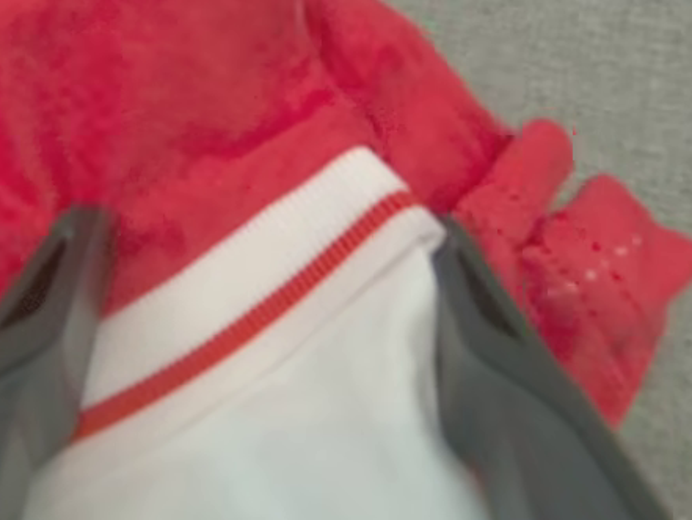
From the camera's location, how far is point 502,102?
0.495 ft

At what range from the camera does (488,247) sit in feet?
0.368

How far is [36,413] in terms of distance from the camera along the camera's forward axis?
0.079 m

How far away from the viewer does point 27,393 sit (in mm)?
77

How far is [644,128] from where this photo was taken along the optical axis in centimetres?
14.7

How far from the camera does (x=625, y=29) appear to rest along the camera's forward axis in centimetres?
15.6

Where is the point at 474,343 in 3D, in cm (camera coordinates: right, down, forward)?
(1.4, 0.9, 8.7)

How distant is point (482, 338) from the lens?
8.7cm

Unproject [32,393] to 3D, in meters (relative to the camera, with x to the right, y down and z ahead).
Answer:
(-0.032, 0.014, 0.077)

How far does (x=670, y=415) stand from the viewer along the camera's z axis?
5.03 inches

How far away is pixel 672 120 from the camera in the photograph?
0.483 feet

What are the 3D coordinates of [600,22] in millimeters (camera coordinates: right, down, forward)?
(51, -48, 157)
